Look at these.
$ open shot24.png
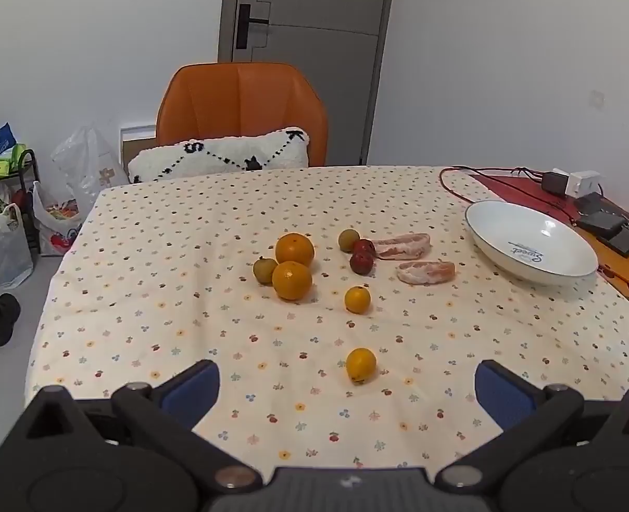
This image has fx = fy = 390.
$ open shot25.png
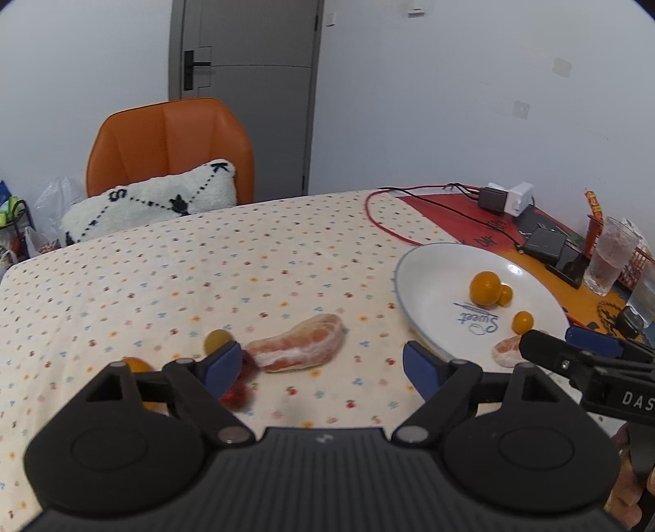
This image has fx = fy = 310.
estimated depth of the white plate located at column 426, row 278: 326 mm
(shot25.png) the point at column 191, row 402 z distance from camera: 71 mm
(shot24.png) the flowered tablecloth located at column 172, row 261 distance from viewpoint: 416 mm
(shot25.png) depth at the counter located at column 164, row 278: 314 mm
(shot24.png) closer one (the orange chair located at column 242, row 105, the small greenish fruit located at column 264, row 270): the small greenish fruit
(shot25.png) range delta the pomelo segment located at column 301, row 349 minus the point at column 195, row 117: -491 mm
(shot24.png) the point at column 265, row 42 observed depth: 1719 mm
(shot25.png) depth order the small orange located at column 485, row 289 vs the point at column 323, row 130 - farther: the point at column 323, row 130
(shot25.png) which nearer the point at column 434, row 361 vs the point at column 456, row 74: the point at column 434, row 361
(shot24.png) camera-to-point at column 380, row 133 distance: 2060 mm
